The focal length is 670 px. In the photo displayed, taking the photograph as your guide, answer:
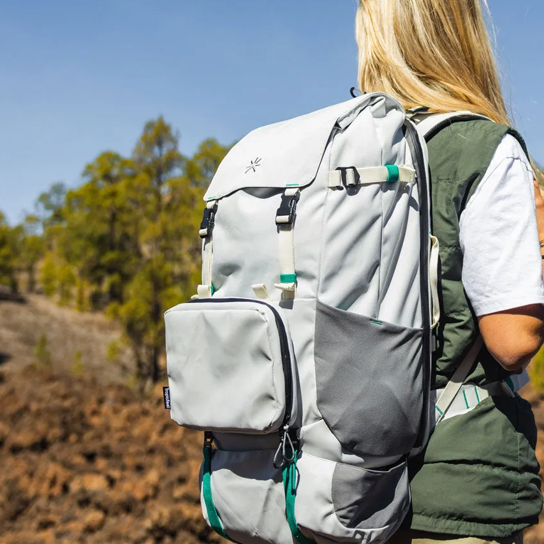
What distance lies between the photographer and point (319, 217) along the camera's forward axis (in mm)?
1239

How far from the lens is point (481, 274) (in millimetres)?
1245

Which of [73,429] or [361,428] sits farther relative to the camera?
[73,429]

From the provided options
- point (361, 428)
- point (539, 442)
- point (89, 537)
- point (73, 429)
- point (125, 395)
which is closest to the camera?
point (361, 428)

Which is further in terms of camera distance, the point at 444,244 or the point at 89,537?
the point at 89,537

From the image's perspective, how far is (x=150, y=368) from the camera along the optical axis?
904 centimetres

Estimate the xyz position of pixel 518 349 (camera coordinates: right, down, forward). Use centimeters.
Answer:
(45, 14, 121)

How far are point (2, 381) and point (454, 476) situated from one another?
27.9ft

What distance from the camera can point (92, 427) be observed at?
6396mm

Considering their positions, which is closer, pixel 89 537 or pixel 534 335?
pixel 534 335

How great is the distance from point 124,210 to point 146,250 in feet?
2.25

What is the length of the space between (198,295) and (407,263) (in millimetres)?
510

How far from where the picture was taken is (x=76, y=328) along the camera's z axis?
688 inches

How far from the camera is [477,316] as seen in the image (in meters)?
1.26

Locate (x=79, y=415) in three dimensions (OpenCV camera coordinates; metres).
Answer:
(-1.87, 1.39, 6.57)

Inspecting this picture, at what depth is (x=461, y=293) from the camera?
1.31 metres

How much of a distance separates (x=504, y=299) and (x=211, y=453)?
678mm

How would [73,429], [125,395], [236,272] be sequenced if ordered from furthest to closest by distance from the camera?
1. [125,395]
2. [73,429]
3. [236,272]

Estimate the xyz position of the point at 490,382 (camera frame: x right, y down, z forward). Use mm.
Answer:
(441, 222, 1339)

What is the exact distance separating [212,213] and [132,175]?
352 inches

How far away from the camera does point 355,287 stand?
47.6 inches

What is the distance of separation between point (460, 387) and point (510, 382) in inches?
5.6

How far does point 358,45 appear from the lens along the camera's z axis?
1.56 metres
